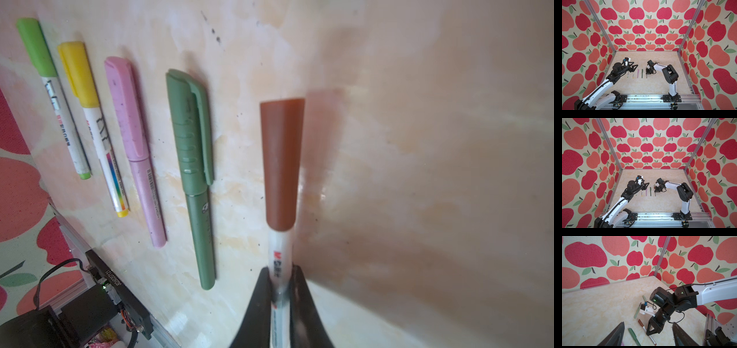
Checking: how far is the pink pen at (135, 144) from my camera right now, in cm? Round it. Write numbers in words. twelve centimetres
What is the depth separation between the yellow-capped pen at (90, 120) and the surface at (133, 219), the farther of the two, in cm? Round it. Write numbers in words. five centimetres
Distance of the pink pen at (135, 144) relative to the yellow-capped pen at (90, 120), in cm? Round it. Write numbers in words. seven centimetres
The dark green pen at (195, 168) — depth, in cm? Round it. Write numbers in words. ten centimetres
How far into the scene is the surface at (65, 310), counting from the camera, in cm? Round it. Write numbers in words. thirty centimetres
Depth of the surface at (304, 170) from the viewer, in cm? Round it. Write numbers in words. eight centimetres
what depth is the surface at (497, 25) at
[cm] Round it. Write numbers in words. four centimetres
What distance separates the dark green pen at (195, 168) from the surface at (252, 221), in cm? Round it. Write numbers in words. four centimetres
